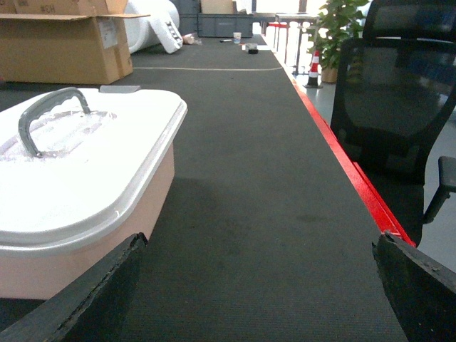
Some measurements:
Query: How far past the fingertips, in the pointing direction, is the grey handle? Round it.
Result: roughly 25 centimeters
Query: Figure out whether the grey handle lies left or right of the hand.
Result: left
